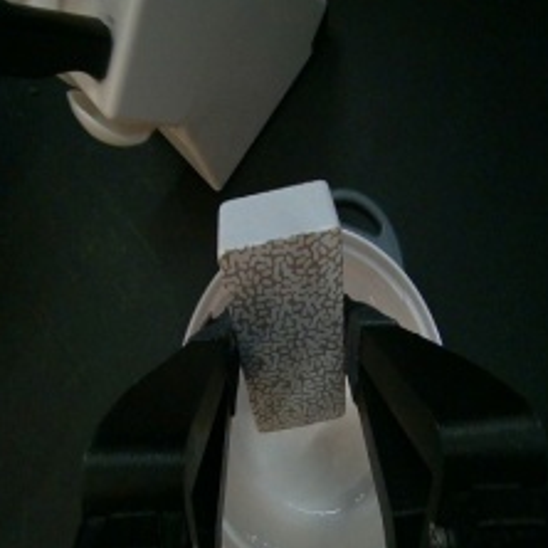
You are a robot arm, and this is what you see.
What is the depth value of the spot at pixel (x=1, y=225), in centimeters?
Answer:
Roughly 25.2 cm.
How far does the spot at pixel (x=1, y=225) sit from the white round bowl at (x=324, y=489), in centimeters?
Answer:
About 23.7 cm.
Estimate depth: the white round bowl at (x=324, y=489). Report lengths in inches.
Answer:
It's about 7.1 in away.
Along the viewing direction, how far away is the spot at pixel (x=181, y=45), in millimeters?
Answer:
It's 148 mm away.
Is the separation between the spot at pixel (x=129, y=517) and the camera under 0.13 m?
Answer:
Yep.
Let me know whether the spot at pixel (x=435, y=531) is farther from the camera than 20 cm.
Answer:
Nope.
